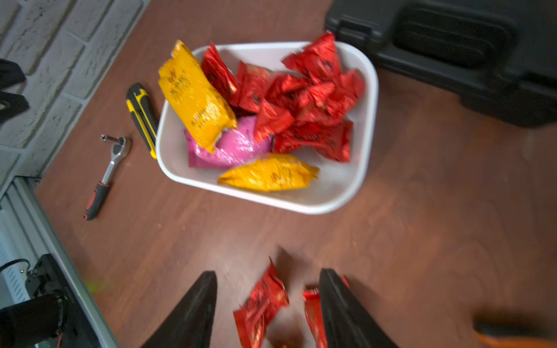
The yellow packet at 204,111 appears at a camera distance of 22.0 centimeters.
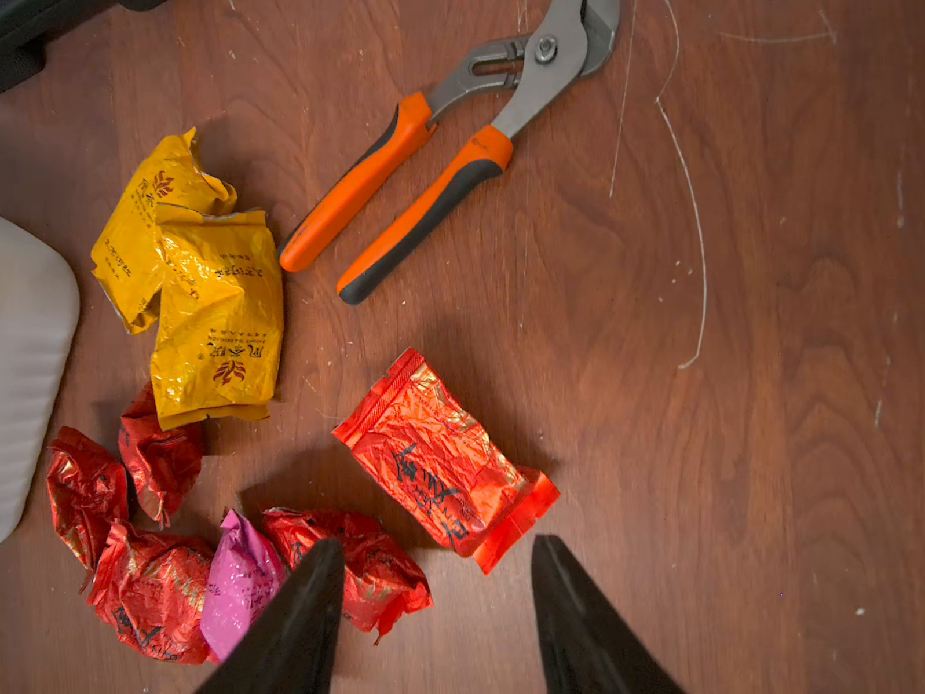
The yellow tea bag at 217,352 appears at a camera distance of 19.2 centimeters.
